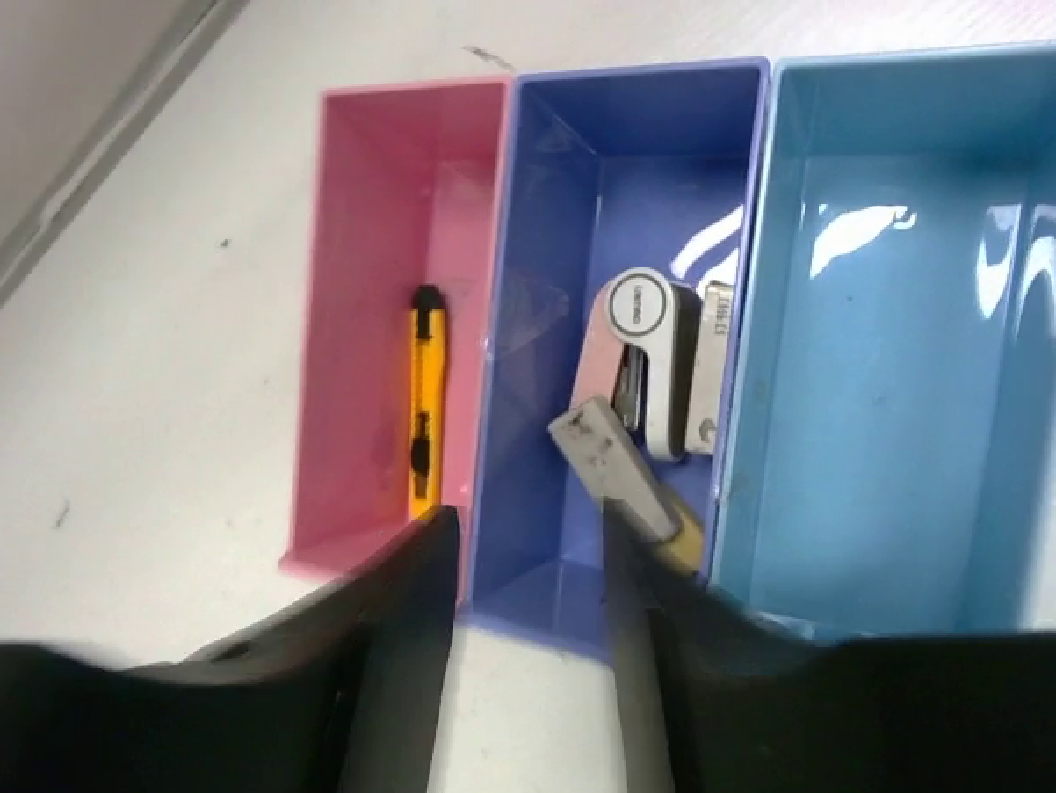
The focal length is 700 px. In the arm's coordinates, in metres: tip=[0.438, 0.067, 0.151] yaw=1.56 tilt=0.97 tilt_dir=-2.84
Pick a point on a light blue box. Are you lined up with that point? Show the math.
Light blue box: at (904, 334)
Where the gripper would land if lowered straight down: (661, 489)
Error right in the image ≈ 0.076 m
Error up in the image ≈ 0.050 m
Image right, in the arm's axes = (cos(yaw), sin(yaw)) = (cos(1.56), sin(1.56)) = (0.011, 1.000)
Image up, in the arm's axes = (-sin(yaw), cos(yaw)) = (-1.000, 0.011)
Move = error right × image right + error up × image up = 0.076 × (0.011, 1.000) + 0.050 × (-1.000, 0.011) = (-0.049, 0.077) m
Goal = tip + move = (0.438, 0.067) + (-0.049, 0.077) = (0.389, 0.144) m
Distance to move = √((-0.049)² + 0.077²) = 0.091 m
Lined up (within 0.02 m)? 0.091 ≥ 0.02, so no
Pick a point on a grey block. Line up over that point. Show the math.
Grey block: at (614, 461)
Where the gripper would land if lowered straight down: (661, 489)
Error right in the image ≈ -0.013 m
Error up in the image ≈ 0.010 m
Image right, in the arm's axes = (cos(yaw), sin(yaw)) = (cos(1.56), sin(1.56)) = (0.011, 1.000)
Image up, in the arm's axes = (-sin(yaw), cos(yaw)) = (-1.000, 0.011)
Move = error right × image right + error up × image up = -0.013 × (0.011, 1.000) + 0.010 × (-1.000, 0.011) = (-0.010, -0.013) m
Goal = tip + move = (0.438, 0.067) + (-0.010, -0.013) = (0.428, 0.054) m
Distance to move = √((-0.010)² + (-0.013)²) = 0.016 m
Lined up to begin with (within 0.02 m)? 0.016 < 0.02, so yes
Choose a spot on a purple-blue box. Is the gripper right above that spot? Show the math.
Purple-blue box: at (552, 247)
Where the gripper would land if lowered straight down: (661, 489)
Error right in the image ≈ -0.030 m
Error up in the image ≈ 0.083 m
Image right, in the arm's axes = (cos(yaw), sin(yaw)) = (cos(1.56), sin(1.56)) = (0.011, 1.000)
Image up, in the arm's axes = (-sin(yaw), cos(yaw)) = (-1.000, 0.011)
Move = error right × image right + error up × image up = -0.030 × (0.011, 1.000) + 0.083 × (-1.000, 0.011) = (-0.083, -0.029) m
Goal = tip + move = (0.438, 0.067) + (-0.083, -0.029) = (0.355, 0.038) m
Distance to move = √((-0.083)² + (-0.029)²) = 0.088 m
Lined up (within 0.02 m)? 0.088 ≥ 0.02, so no
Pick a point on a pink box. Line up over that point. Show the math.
Pink box: at (368, 264)
Where the gripper would land if lowered straight down: (661, 489)
Error right in the image ≈ -0.104 m
Error up in the image ≈ 0.084 m
Image right, in the arm's axes = (cos(yaw), sin(yaw)) = (cos(1.56), sin(1.56)) = (0.011, 1.000)
Image up, in the arm's axes = (-sin(yaw), cos(yaw)) = (-1.000, 0.011)
Move = error right × image right + error up × image up = -0.104 × (0.011, 1.000) + 0.084 × (-1.000, 0.011) = (-0.085, -0.103) m
Goal = tip + move = (0.438, 0.067) + (-0.085, -0.103) = (0.353, -0.036) m
Distance to move = √((-0.085)² + (-0.103)²) = 0.134 m
Lined up to begin with (within 0.02 m)? 0.134 ≥ 0.02, so no
